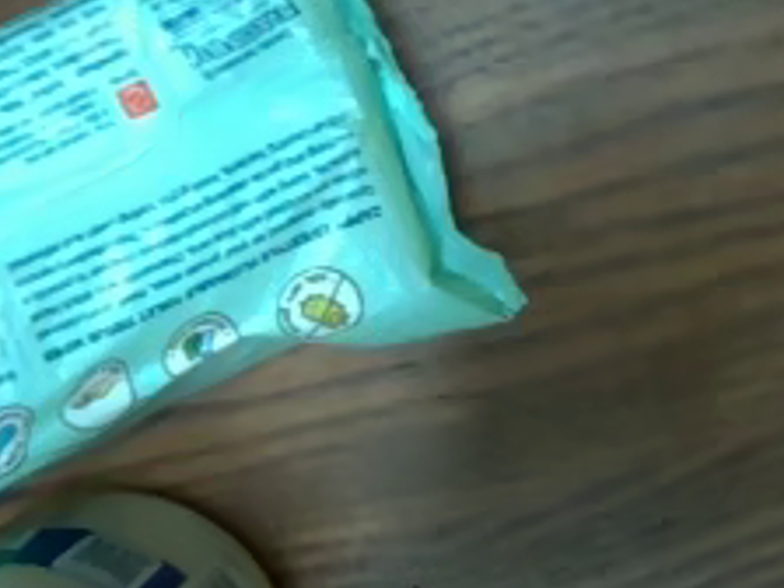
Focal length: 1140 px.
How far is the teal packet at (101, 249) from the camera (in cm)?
17.8
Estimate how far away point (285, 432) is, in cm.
20.5
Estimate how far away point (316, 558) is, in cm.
20.6
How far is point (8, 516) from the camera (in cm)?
21.0
